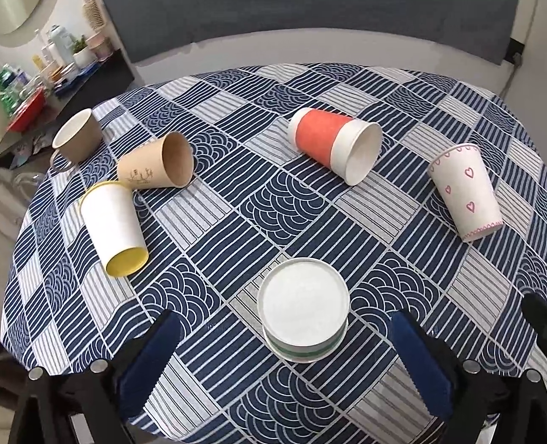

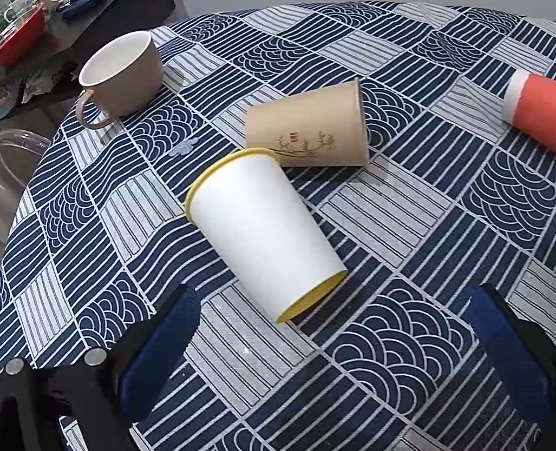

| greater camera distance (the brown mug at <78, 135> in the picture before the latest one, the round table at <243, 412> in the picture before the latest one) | The brown mug |
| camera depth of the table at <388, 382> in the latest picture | 182 mm |
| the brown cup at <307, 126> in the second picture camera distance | 219 mm |
